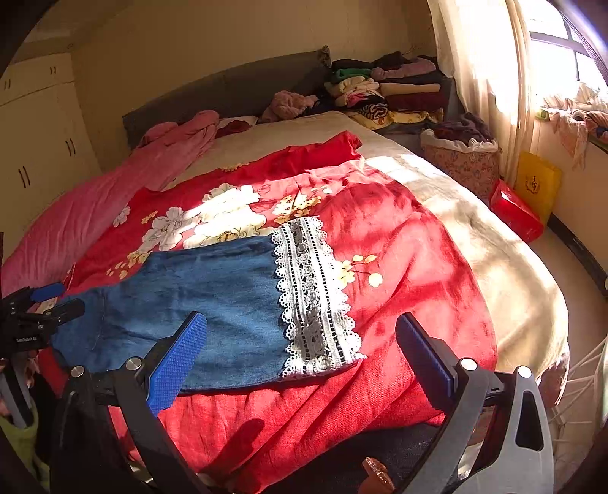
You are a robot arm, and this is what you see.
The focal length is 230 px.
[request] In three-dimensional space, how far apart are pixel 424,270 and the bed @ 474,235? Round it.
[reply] The distance is about 14 centimetres.
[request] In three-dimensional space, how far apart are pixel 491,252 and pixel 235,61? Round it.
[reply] The distance is about 246 centimetres.
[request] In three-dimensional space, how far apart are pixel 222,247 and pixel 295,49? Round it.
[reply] The distance is about 230 centimetres.
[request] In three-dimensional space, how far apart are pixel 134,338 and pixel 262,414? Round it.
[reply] The distance is about 20 centimetres.
